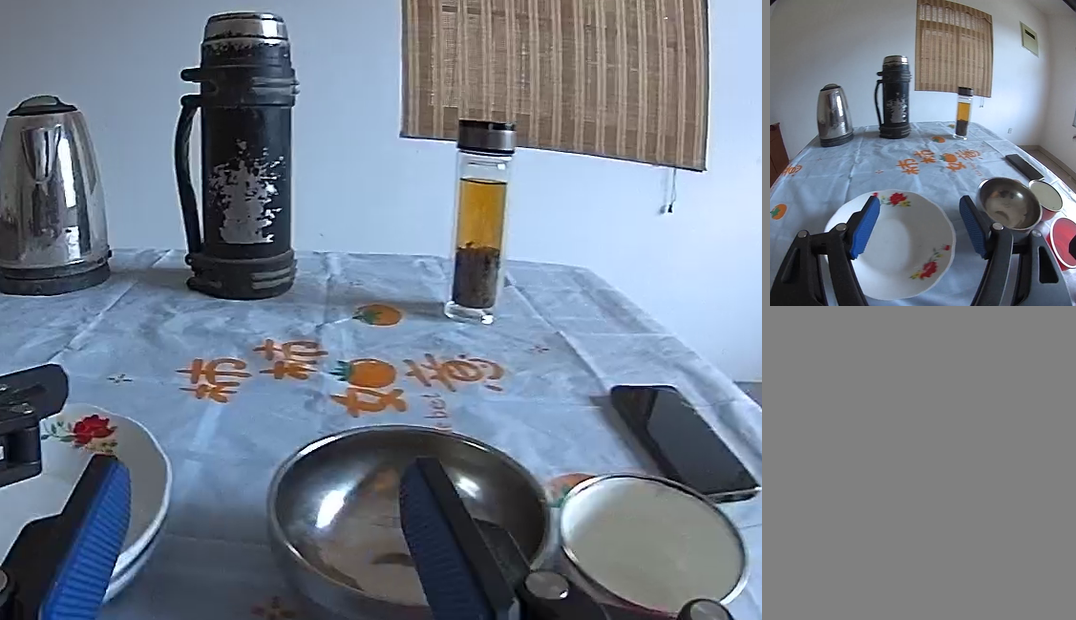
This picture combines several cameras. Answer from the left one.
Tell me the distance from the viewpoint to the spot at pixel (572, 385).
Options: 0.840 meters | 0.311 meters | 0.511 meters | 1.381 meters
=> 0.511 meters
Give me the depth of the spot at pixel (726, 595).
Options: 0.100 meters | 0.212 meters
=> 0.212 meters
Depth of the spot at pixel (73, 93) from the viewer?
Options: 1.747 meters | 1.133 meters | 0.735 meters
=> 1.747 meters
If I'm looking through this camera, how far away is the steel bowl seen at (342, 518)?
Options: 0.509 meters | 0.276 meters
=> 0.276 meters
